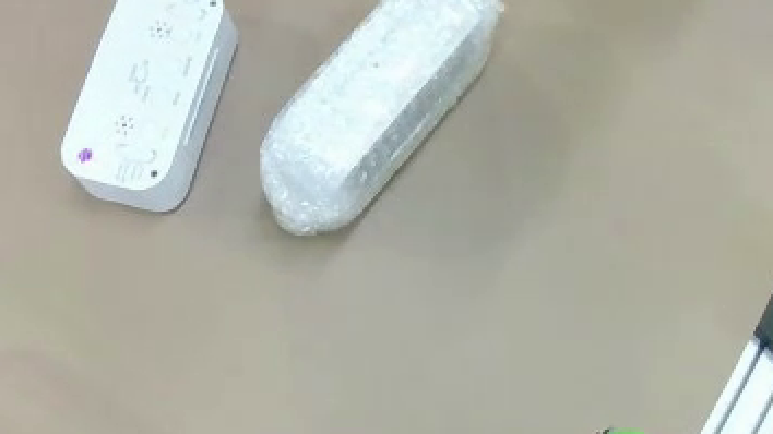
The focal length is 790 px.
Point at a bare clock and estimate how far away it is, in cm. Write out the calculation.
Position in the image: (147, 92)
Endpoints: (87, 70), (212, 112)
Apparent size = √((212 − 87)² + (112 − 70)²) = 132 px
Real size ≈ 8.0 cm
Depth = focal length × real size / apparent size = 790 × 8.0 / 132 = 47.9 cm
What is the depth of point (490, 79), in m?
0.48
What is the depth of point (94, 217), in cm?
47.9
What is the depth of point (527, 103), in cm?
47.8
